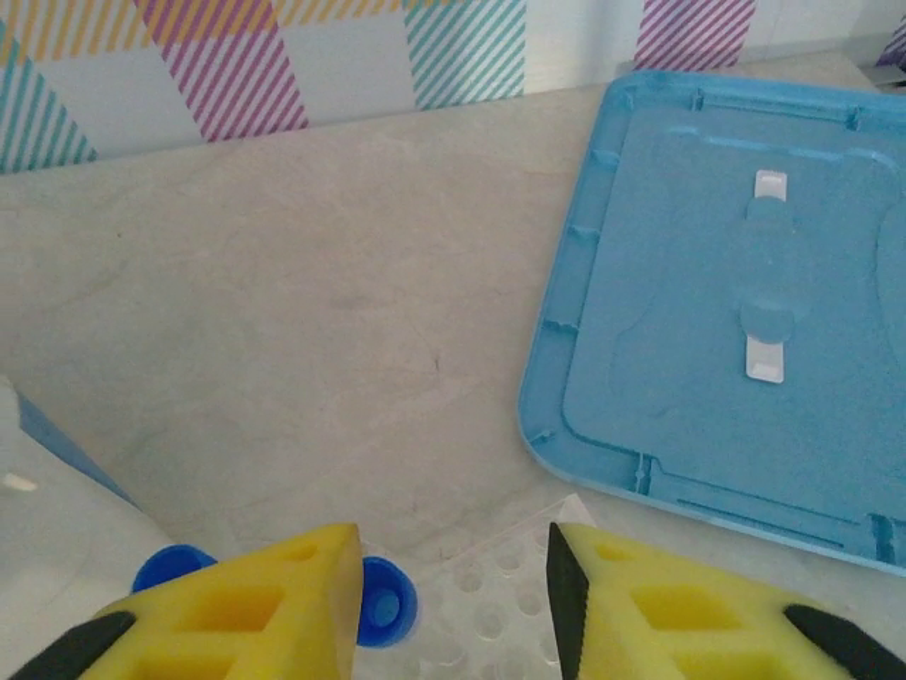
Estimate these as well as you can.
If the camera faces along -z, as in OpenGL, which would have the smaller z coordinate, the blue lid at (677, 262) or the blue cap at (388, 591)? The blue lid.
Asked which side of the blue cap at (388, 591) the blue lid at (677, 262) is on, which answer would be the truth, right or left? Right.
To drag the blue cap at (388, 591) away from the blue lid at (677, 262), should I pull it leftward in the picture? Yes.
If a sensor reports each object's distance from the lens in meters, which reading would be lower, the blue lid at (677, 262) or the blue cap at (388, 591)? The blue cap.
